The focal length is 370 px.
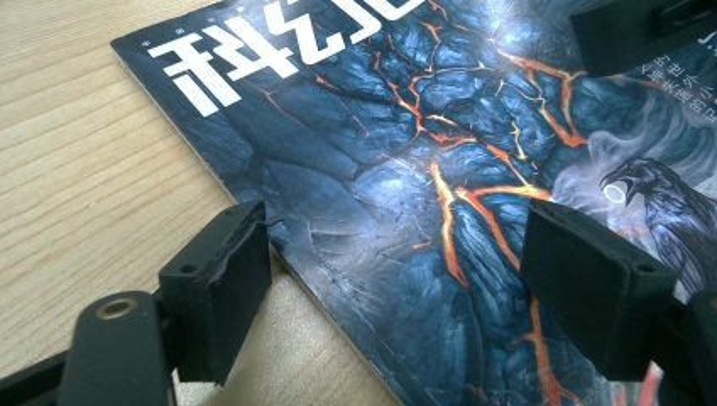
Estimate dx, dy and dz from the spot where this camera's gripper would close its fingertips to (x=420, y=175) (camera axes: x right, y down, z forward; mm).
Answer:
(10, -16, 4)

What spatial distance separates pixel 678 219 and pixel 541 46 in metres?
0.086

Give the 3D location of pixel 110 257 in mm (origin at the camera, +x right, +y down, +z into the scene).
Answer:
(-70, 15, 103)

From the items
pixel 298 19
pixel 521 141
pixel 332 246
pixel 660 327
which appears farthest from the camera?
pixel 298 19

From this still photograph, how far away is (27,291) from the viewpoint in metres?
0.097

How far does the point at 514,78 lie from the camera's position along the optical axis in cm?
14.5

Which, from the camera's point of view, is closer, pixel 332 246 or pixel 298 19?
pixel 332 246

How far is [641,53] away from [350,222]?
0.341 feet

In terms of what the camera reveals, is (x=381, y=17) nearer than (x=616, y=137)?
No

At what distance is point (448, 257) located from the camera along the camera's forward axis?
104 mm

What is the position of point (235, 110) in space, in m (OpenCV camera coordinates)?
(-0.042, -0.031, 0.124)

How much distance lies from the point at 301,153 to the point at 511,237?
69mm

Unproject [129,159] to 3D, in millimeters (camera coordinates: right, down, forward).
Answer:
(-75, -14, 120)

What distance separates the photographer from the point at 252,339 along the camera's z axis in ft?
0.317

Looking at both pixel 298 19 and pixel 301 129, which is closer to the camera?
pixel 301 129

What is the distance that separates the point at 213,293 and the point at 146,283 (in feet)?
0.171

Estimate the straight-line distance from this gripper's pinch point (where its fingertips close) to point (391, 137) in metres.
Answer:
0.031

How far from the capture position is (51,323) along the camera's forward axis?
93 mm

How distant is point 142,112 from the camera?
0.426 ft

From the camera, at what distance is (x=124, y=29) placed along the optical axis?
5.91 inches

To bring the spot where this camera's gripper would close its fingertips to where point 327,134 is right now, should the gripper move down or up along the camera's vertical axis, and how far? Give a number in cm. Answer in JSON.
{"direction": "up", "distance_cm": 3.0}

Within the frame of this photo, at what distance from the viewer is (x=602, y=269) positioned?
67mm

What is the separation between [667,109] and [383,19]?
0.395ft

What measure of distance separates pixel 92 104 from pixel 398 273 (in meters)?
0.122

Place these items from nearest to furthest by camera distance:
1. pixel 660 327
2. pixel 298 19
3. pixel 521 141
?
pixel 660 327 < pixel 521 141 < pixel 298 19

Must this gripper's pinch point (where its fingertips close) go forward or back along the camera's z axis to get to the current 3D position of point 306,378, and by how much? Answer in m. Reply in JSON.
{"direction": "back", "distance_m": 0.020}

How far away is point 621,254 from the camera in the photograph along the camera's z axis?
67mm
